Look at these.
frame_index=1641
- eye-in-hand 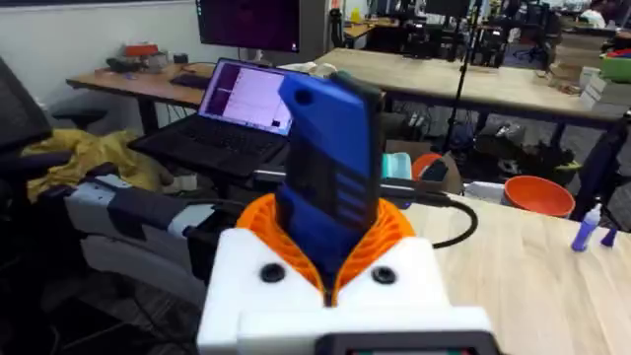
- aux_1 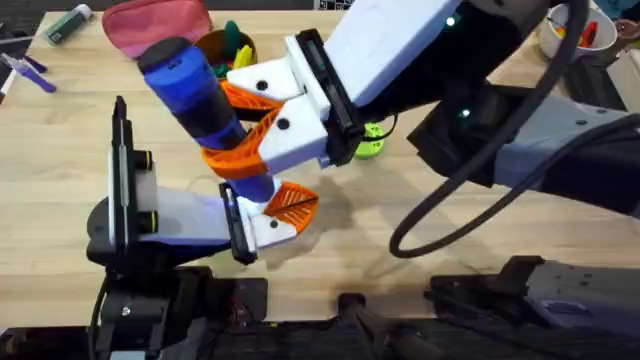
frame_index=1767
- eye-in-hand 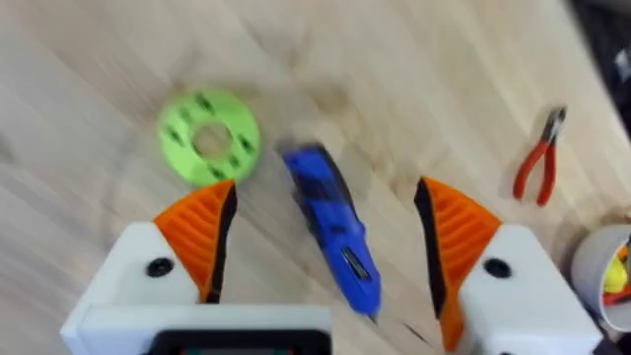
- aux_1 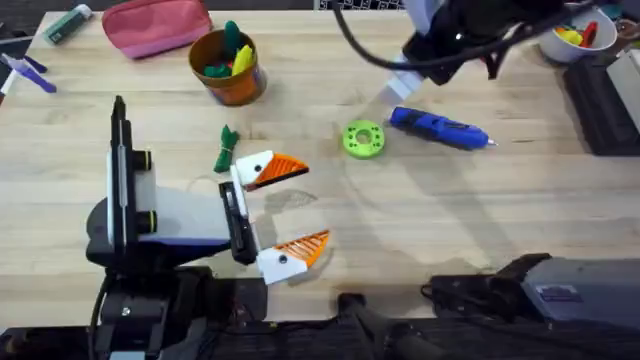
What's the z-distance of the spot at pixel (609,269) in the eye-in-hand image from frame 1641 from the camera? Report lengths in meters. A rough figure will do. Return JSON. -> {"estimate_m": 0.6}
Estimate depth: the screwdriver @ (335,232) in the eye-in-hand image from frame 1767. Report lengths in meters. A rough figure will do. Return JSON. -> {"estimate_m": 0.4}
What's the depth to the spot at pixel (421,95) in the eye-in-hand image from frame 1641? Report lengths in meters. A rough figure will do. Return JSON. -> {"estimate_m": 2.0}
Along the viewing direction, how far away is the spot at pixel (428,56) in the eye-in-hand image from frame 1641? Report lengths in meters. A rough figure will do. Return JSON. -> {"estimate_m": 2.6}
